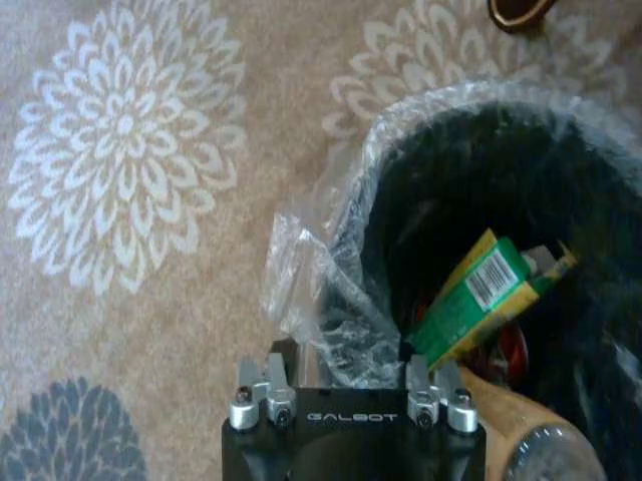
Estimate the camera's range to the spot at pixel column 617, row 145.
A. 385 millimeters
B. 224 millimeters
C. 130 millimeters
B
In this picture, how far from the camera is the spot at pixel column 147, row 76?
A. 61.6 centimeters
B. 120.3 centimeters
A
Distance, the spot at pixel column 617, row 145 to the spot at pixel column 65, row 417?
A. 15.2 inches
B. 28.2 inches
B
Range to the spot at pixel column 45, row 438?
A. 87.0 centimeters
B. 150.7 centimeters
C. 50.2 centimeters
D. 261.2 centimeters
C
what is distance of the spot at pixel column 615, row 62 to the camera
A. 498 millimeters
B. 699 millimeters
A
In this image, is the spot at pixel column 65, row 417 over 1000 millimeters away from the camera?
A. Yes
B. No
B
